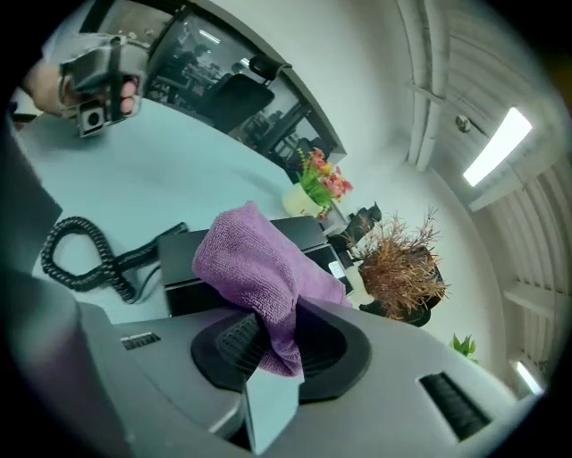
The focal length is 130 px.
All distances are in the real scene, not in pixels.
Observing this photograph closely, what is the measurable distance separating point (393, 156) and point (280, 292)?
352.2cm

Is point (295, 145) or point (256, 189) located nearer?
point (256, 189)

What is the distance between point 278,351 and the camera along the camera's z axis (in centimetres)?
7.7

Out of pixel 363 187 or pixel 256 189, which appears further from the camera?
pixel 363 187

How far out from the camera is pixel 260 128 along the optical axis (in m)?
1.570

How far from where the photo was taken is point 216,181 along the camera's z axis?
0.828 feet

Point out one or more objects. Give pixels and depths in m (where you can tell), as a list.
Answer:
- phone (182, 260)
- cloth (255, 264): 0.075 m
- cord (76, 255)

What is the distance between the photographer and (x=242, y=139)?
1.619m

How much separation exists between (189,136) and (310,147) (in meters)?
1.714

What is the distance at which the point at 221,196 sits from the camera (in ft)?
0.778

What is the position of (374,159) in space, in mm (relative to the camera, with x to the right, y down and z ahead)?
(1969, -1555, 2488)

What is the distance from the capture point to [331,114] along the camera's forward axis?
1.431 m

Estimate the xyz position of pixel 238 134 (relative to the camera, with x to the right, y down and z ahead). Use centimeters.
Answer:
(-63.9, -127.1, 153.5)

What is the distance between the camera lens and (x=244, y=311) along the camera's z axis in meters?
0.076

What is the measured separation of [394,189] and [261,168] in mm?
2943

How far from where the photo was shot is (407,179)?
207.5cm

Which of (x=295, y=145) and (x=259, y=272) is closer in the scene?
(x=259, y=272)

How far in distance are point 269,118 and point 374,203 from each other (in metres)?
2.438
